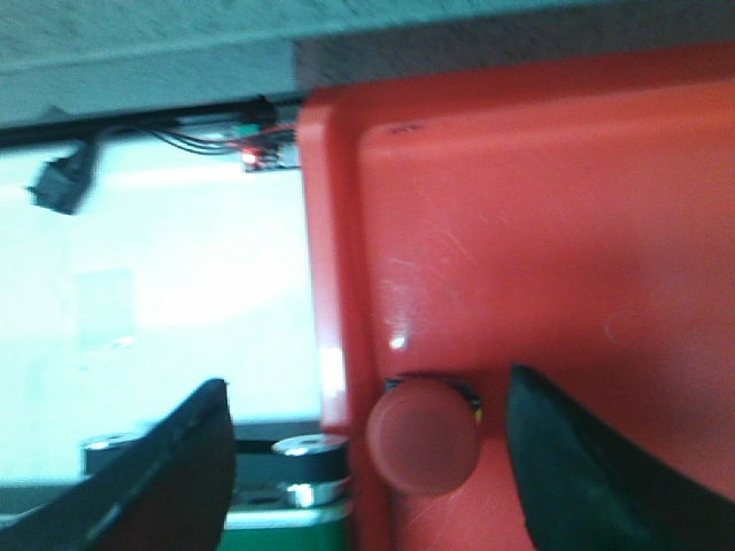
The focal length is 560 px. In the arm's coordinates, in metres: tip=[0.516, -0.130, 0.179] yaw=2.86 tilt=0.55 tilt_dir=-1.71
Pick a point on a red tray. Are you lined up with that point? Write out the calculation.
Red tray: at (534, 215)
Spot straight below the gripper: (397, 398)
Offset right in the image ≈ 0.062 m
Offset up in the image ≈ 0.079 m
Image right, in the arm's axes = (cos(yaw), sin(yaw)) = (cos(2.86), sin(2.86)) = (-0.961, 0.278)
Image up, in the arm's axes = (-sin(yaw), cos(yaw)) = (-0.278, -0.961)
Move = offset right × image right + offset up × image up = 0.062 × (-0.961, 0.278) + 0.079 × (-0.278, -0.961) = (-0.082, -0.059) m
Target = tip + move = (0.516, -0.130) + (-0.082, -0.059) = (0.434, -0.189) m
Distance to move = √((-0.082)² + (-0.059)²) = 0.101 m
Lined up (within 0.02 m)? 0.101 ≥ 0.02, so no
